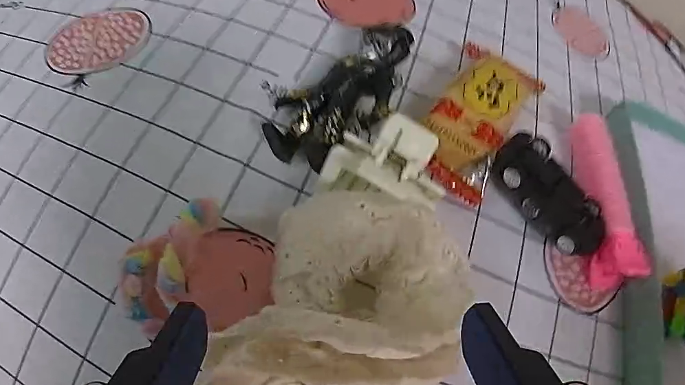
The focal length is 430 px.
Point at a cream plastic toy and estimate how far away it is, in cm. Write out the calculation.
Location: (388, 165)
Edges: (380, 191), (393, 114)
Size in the image = sqrt((393 - 380)^2 + (191 - 114)^2) = 78 px
True size: about 3.2 cm
Distance from the camera = focal length * true size / size in the image = 430 * 3.2 / 78 = 17.6 cm
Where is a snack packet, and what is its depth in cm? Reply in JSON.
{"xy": [472, 119], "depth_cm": 20.2}
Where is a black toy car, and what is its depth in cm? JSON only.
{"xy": [538, 187], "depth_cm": 19.5}
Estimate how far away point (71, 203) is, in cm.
18.1
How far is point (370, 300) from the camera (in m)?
0.155
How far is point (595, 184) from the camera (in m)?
0.208
